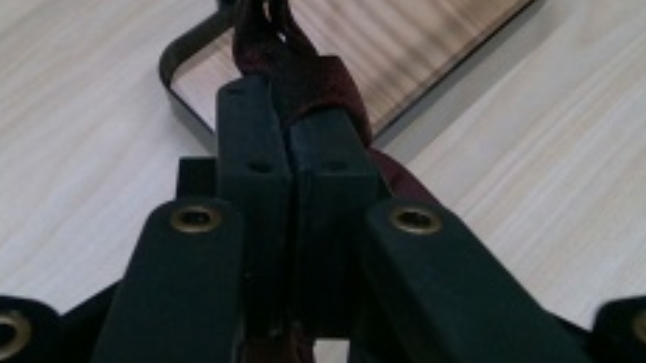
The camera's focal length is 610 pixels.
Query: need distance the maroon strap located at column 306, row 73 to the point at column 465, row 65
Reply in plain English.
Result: About 191 mm, straight-line.
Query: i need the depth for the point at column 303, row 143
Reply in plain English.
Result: Maybe 95 mm.
